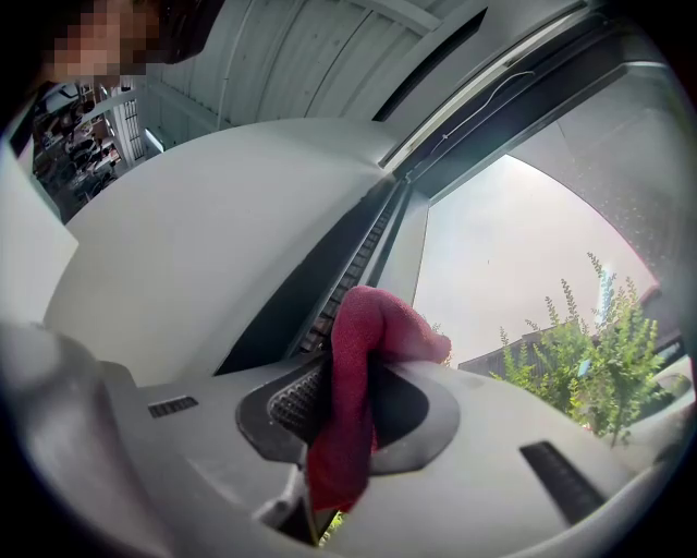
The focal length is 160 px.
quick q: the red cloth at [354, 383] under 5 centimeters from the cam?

no

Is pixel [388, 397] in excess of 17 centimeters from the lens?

no

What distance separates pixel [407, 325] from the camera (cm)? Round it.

Maybe 9 centimeters.

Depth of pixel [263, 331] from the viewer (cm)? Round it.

It's 12 centimeters away.

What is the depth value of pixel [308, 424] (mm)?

Roughly 69 millimeters from the viewpoint.

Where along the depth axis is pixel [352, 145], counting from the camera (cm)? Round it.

Pixel [352, 145] sits about 36 centimeters away.

